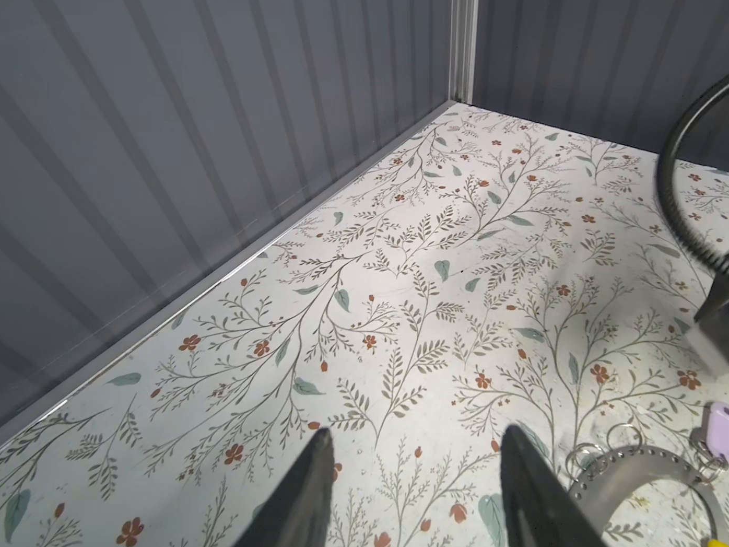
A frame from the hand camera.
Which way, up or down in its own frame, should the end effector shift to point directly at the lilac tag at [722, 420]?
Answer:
Down.
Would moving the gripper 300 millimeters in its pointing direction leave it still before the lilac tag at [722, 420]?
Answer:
No.
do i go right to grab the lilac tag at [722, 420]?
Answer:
Yes.
